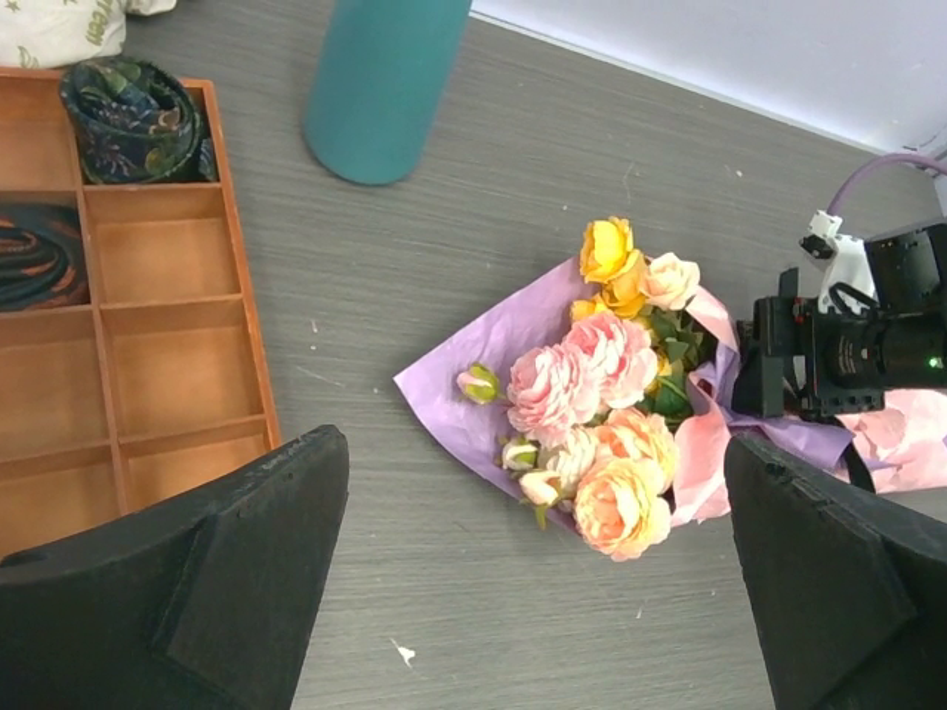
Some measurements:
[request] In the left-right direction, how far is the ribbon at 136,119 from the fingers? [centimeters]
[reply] left by 25.4cm
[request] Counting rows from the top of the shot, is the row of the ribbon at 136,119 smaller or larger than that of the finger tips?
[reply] smaller
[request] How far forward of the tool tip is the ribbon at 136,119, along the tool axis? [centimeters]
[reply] 29.1cm
